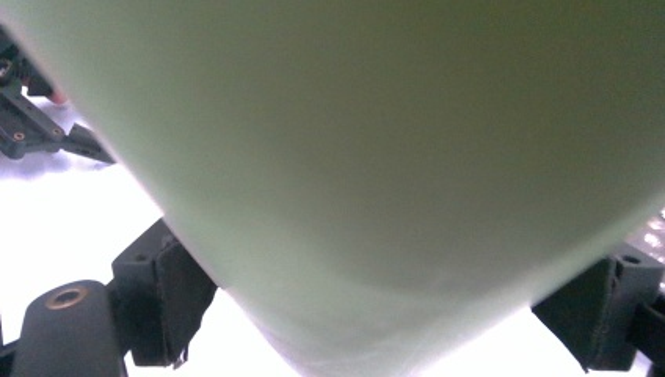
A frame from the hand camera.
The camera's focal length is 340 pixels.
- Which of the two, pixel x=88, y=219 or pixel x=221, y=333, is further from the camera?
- Pixel x=88, y=219
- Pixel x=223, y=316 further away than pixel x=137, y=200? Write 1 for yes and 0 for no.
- 0
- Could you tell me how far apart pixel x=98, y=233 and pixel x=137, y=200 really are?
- Around 3.5 centimeters
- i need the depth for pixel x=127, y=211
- Around 26.0 centimeters
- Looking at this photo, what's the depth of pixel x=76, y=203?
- Around 26.6 centimeters
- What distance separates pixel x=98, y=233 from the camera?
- Around 24.9 centimeters
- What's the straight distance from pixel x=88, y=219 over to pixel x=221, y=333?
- Around 14.5 centimeters
